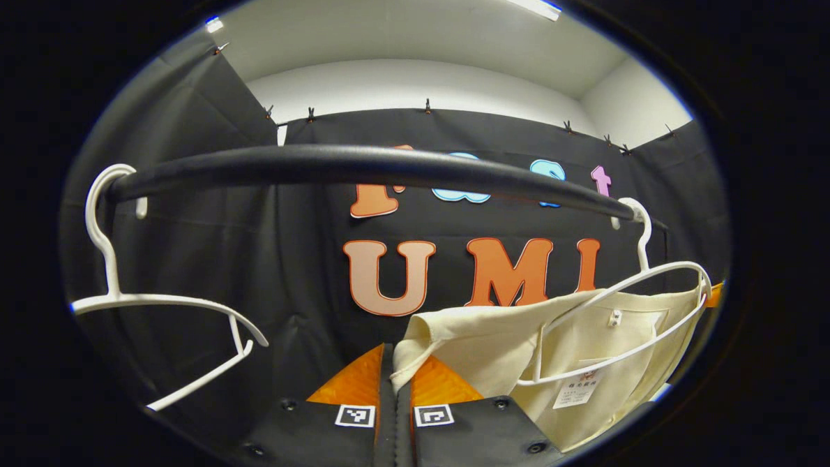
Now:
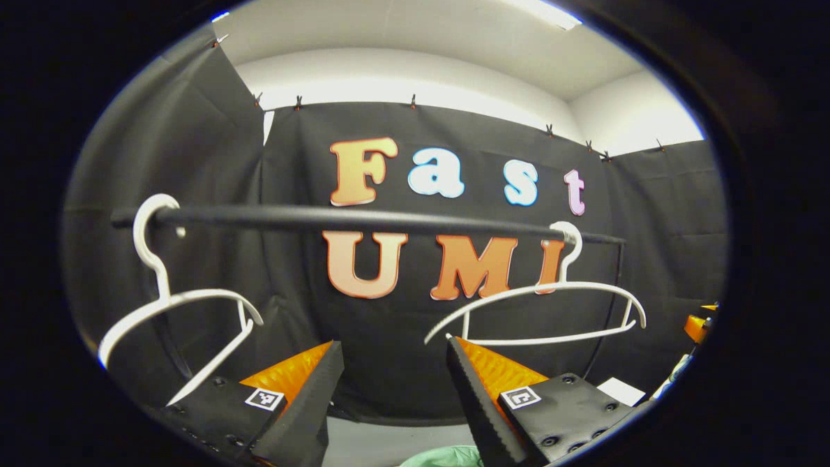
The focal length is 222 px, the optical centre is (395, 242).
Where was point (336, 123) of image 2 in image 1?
[351, 132]
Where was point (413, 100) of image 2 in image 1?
[427, 104]
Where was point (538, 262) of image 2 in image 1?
[575, 267]
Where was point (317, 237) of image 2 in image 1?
[337, 253]
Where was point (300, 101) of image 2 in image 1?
[312, 113]
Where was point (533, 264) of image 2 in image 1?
[569, 271]
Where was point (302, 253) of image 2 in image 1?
[322, 271]
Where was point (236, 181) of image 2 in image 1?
[250, 195]
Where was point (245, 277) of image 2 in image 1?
[259, 295]
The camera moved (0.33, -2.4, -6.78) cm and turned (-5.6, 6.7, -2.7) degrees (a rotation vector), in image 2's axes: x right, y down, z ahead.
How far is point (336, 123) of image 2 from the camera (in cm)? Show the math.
Match in image 1: (351, 132)
Lens distortion: too large to triangulate
Estimated depth: about 83.6 cm
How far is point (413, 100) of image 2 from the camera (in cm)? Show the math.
Match in image 1: (427, 104)
Lens distortion: too large to triangulate
Estimated depth: about 87.6 cm
